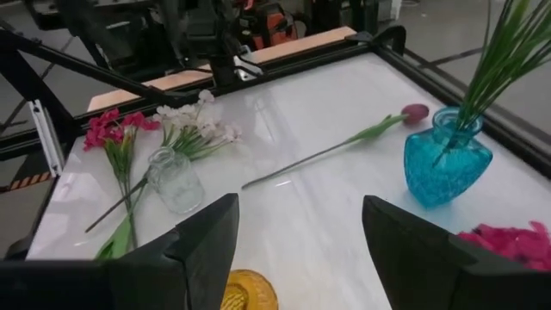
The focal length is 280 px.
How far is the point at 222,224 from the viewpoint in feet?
0.264

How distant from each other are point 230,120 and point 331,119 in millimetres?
202

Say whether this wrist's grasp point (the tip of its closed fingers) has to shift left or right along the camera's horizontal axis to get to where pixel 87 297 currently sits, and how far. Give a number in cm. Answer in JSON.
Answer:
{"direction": "left", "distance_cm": 3.5}

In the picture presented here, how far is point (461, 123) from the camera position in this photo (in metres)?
0.284

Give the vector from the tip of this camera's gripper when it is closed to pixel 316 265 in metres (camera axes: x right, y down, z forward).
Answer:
(0.037, 0.112, 0.223)

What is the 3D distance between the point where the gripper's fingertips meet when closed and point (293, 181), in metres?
0.321

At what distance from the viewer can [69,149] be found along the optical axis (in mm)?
576

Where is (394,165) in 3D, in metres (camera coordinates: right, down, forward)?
(0.179, 0.014, 0.421)

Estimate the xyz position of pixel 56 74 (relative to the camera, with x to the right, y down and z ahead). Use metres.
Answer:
(-2.410, -0.894, 3.004)

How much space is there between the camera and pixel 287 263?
1.113 ft

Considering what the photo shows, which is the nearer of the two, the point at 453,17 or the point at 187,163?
the point at 187,163

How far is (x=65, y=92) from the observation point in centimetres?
265.4

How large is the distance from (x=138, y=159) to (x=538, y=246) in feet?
1.888

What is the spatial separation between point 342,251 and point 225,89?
0.444m

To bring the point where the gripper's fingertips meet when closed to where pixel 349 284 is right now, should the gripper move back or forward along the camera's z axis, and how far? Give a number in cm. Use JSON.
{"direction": "forward", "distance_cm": 20.2}

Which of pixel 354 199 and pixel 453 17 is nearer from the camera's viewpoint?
pixel 354 199

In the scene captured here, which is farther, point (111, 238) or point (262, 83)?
point (262, 83)

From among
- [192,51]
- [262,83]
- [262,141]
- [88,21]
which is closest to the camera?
[88,21]

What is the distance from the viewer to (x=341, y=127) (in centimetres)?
49.9

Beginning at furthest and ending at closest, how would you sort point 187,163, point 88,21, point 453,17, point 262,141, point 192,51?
point 453,17, point 192,51, point 262,141, point 187,163, point 88,21

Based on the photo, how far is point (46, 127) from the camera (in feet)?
1.753

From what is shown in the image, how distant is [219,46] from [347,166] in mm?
352

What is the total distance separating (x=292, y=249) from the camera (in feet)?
1.152

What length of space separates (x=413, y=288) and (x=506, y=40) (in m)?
0.241

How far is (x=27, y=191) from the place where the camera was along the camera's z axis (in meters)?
1.766

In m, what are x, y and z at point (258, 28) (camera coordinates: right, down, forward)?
(-0.127, -0.892, 1.938)

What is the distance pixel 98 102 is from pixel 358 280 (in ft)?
2.366
